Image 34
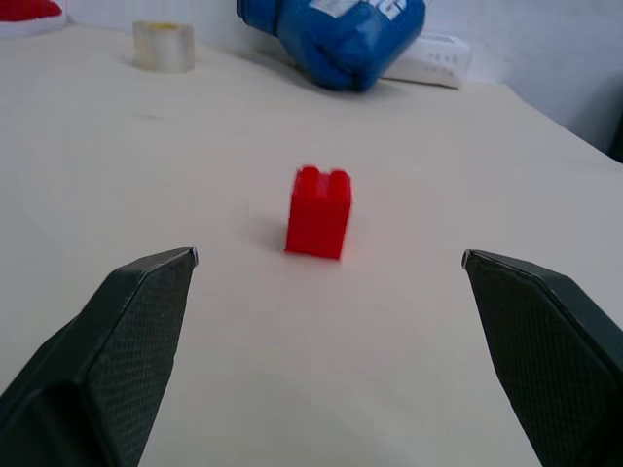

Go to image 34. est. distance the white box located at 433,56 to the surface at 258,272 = 589 mm
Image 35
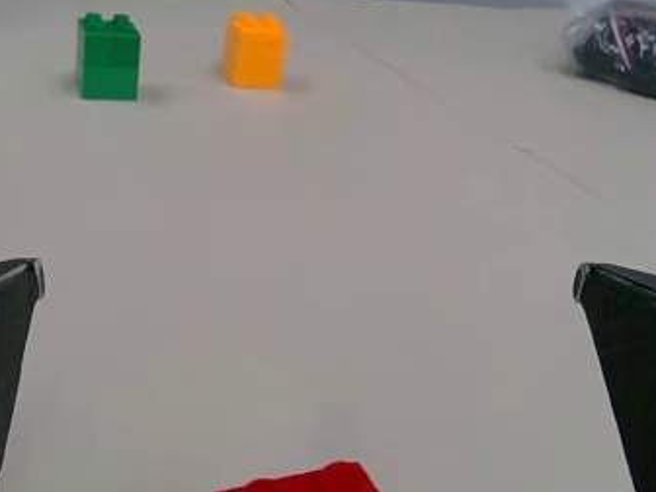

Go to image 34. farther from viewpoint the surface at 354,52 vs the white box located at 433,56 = the white box located at 433,56
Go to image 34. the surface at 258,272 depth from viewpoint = 200 mm
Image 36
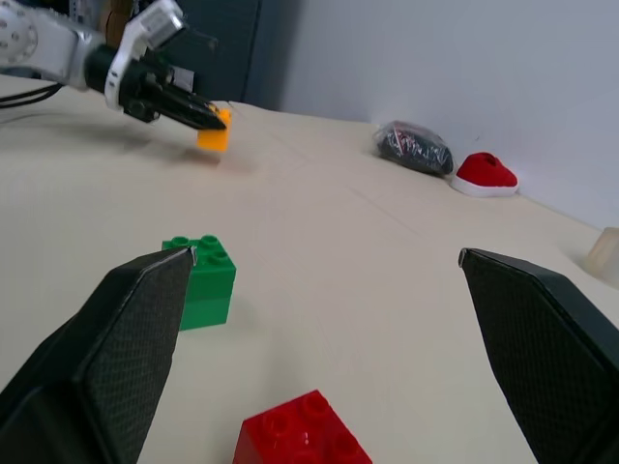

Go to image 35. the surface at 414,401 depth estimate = 232 mm
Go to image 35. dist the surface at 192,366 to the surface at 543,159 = 294 mm
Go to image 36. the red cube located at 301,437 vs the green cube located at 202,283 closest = the red cube
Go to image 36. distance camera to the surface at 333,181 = 487 mm
